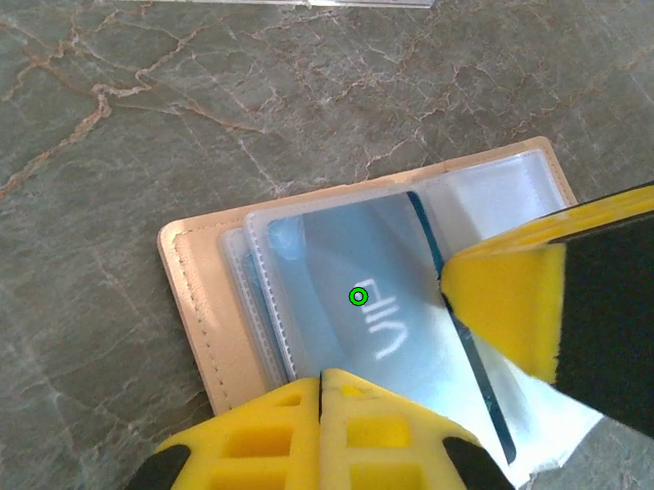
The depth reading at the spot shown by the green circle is 0.114 meters.
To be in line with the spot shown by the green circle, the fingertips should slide 0.009 meters to the right.
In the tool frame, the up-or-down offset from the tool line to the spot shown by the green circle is 0.009 meters up.
